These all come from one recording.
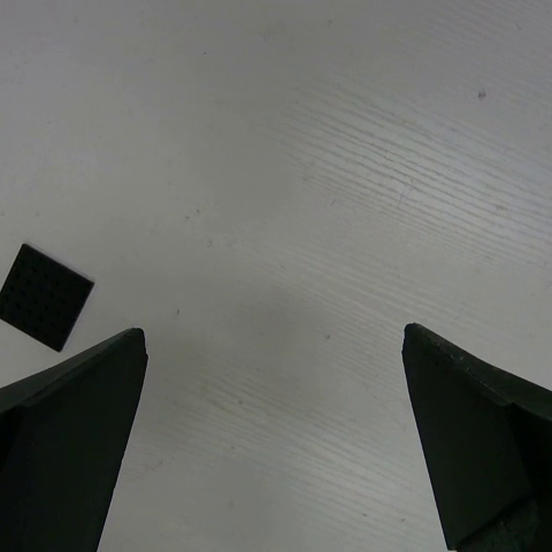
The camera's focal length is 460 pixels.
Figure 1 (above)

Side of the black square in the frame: left.
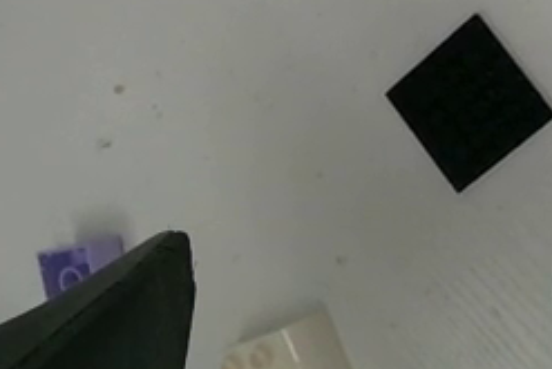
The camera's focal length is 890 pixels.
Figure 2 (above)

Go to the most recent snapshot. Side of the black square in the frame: right.
